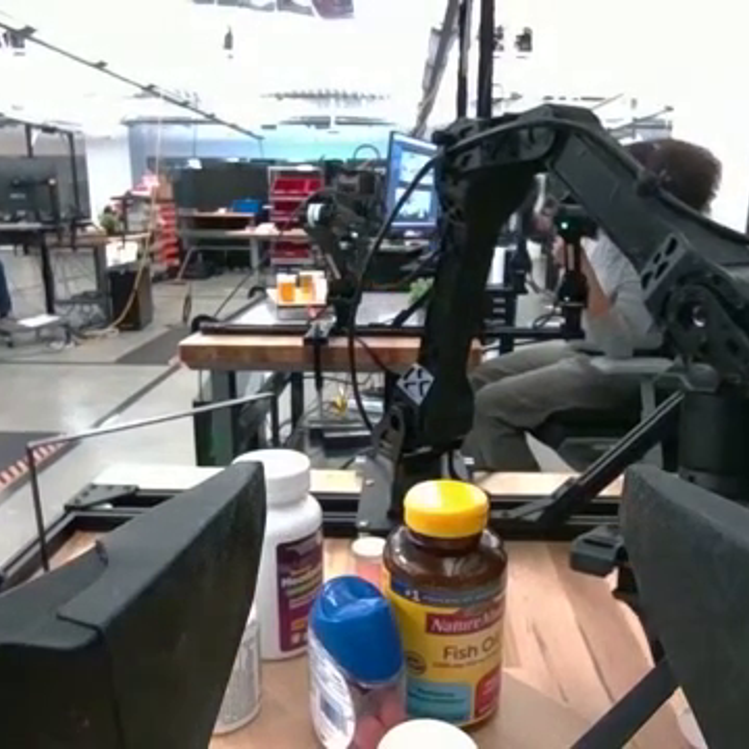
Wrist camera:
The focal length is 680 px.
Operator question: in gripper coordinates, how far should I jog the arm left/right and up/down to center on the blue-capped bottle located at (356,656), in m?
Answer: In gripper coordinates, pointing the fingers straight at the blue-capped bottle located at (356,656) calls for a shift of 0.031 m left and 0.198 m down.
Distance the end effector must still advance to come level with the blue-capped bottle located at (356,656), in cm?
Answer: The axial distance from the jaws to the blue-capped bottle located at (356,656) is 18.1 cm.
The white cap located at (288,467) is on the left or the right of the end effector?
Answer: Relative to the gripper, the white cap located at (288,467) is on the left.
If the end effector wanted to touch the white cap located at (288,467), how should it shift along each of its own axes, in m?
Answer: The fingertips will meet the white cap located at (288,467) after a gripper-frame move of 0.082 m left, 0.149 m down and 0.298 m forward.
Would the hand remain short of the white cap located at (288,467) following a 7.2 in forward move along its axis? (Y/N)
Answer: Y.
